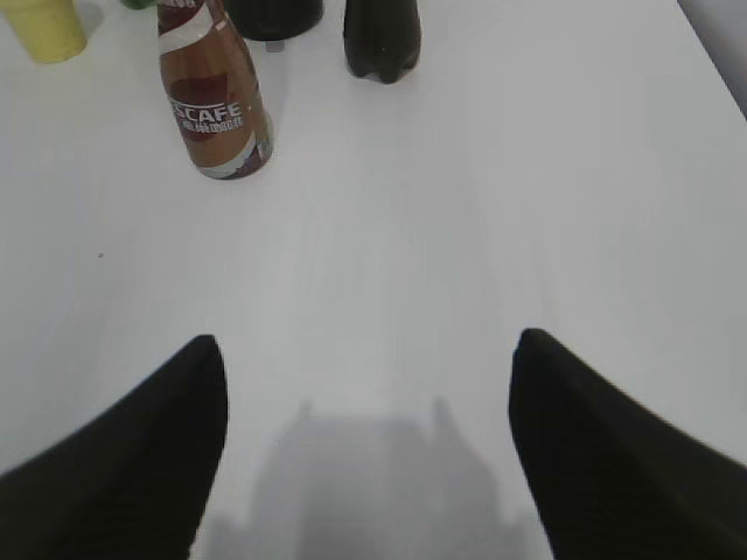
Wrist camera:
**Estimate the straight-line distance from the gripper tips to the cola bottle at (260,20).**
40.1 cm

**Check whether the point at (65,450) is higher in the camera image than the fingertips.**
no

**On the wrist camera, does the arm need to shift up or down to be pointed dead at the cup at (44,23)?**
up

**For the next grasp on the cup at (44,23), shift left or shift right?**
left

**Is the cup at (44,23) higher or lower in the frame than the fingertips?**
higher

